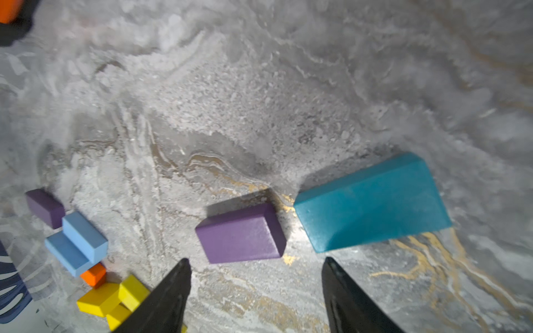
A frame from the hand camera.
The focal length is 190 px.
Query: how far is the long yellow block located at (97, 303) away from the gripper tips
Give it in centimeters.
Result: 25.3
Query: If I wanted my jaws lined up with the flat-lying teal block located at (380, 204), how far would I slide sideways in centimeters? Use signs: + is right.
Result: 5.5
Query: Sideways adjustment for the small purple block located at (241, 235) in centimeters? Use signs: + is right.
Result: -1.2
Query: How far is it, along the gripper's heading, from the fingertips to the flat-lying teal block located at (380, 204) in centimeters?
Result: 0.6
Query: How far is it, along the gripper's heading, from the fingertips to the small purple block located at (241, 235) in centimeters?
Result: 2.7
Query: Would you say the end effector should go up or down, in its camera view, to point directly at the flat-lying teal block located at (380, 204)?
Result: up
